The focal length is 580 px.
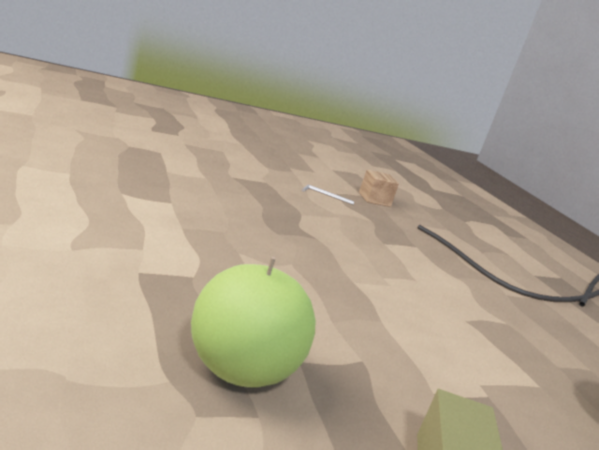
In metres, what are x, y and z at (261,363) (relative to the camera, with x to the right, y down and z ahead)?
(-0.019, 0.068, 0.288)

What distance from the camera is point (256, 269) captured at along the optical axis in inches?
12.23

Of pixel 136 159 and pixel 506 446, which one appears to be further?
pixel 136 159

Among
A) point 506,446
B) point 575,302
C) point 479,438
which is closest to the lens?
point 479,438

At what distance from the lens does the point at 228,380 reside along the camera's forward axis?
301 mm

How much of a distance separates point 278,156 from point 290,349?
0.515 m

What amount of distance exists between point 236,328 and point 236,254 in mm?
184

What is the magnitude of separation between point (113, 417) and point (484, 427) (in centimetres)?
17.8

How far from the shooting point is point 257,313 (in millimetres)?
287

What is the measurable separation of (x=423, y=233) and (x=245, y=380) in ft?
1.304

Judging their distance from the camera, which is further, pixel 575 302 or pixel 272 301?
pixel 575 302

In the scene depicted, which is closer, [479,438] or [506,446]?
[479,438]

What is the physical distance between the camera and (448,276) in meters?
0.553

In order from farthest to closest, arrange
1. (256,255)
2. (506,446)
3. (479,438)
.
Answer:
(256,255) > (506,446) > (479,438)

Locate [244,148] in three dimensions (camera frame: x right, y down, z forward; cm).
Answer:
(-7.2, -10.1, 77.0)

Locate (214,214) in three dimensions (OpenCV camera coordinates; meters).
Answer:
(-0.077, -0.010, 0.531)

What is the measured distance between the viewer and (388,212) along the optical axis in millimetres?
689

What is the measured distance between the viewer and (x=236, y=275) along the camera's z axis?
0.304m

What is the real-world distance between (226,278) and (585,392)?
28.5 cm

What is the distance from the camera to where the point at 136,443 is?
0.259 m

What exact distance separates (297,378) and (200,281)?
111mm

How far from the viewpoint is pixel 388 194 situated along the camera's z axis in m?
0.701

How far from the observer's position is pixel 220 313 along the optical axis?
290 millimetres
